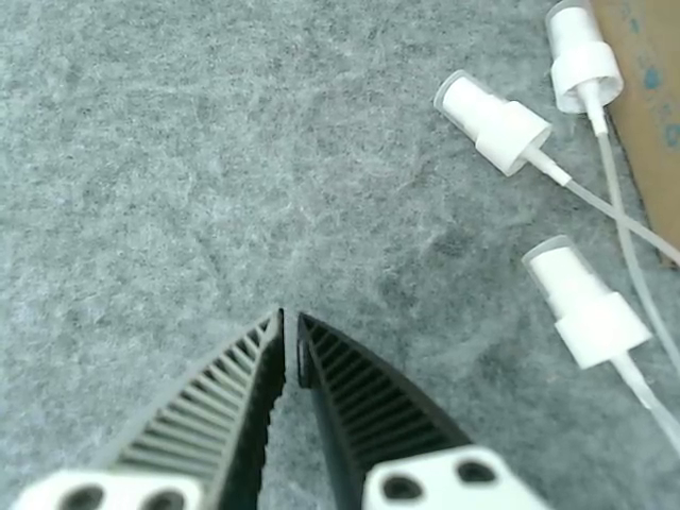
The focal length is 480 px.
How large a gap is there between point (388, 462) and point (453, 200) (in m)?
0.121

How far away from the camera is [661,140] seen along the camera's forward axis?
0.556ft

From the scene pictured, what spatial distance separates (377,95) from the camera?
201 mm

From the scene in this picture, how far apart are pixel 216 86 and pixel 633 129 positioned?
0.554 feet

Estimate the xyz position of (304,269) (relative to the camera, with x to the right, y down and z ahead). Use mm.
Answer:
(-13, 4, 177)

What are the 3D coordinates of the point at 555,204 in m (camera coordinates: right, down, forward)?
(0.081, -0.020, 0.180)

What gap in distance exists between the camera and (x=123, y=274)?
18.0 centimetres

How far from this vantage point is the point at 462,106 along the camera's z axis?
188 mm

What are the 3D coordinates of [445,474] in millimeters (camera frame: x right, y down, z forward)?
(17, 35, 77)

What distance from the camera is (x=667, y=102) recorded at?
16.6 cm

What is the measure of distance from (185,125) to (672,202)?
0.611 feet

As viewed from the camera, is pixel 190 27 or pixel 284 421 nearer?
pixel 284 421

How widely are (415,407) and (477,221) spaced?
0.331 feet

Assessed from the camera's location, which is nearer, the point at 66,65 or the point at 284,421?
the point at 284,421

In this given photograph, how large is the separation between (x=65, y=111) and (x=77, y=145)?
1.9 cm

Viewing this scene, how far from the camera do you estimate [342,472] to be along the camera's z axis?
3.51 inches

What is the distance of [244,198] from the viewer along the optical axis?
18.8cm

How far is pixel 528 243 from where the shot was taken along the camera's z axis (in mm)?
175

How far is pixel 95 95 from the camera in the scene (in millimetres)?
210

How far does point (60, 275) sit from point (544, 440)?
180 mm
